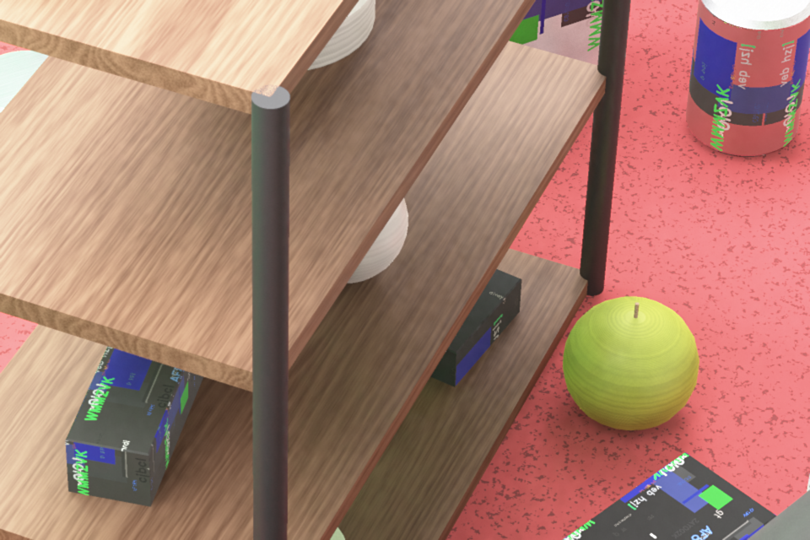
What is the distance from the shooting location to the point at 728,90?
1994 millimetres

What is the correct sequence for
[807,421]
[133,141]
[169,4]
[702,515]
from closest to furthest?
[169,4] < [133,141] < [702,515] < [807,421]

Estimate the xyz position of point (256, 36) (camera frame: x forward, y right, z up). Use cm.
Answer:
(131.0, -6.2, 9.8)

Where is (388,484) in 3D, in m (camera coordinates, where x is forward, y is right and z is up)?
(1.779, -0.009, -0.122)

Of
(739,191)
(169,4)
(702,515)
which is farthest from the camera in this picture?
(739,191)

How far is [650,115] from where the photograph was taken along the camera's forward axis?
2061 millimetres

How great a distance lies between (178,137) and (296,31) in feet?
0.684

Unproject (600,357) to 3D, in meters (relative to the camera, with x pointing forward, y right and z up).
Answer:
(1.792, 0.112, -0.050)

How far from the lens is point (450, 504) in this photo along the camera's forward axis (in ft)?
5.802

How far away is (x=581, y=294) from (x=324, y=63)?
1.327 feet

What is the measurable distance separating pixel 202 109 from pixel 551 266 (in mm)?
449

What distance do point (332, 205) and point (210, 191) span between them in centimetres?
5.9

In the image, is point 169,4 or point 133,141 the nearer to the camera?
point 169,4

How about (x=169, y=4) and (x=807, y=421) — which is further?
(x=807, y=421)

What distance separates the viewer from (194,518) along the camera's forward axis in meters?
1.536

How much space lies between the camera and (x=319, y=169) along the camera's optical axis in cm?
149.3

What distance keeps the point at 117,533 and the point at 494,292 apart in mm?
405

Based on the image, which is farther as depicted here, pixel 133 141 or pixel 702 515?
pixel 702 515

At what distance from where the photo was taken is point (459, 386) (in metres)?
1.842

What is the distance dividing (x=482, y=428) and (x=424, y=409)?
36 millimetres

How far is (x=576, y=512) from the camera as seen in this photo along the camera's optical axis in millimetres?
1784

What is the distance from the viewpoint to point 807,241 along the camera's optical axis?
196.9 centimetres

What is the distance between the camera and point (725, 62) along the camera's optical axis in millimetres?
1982
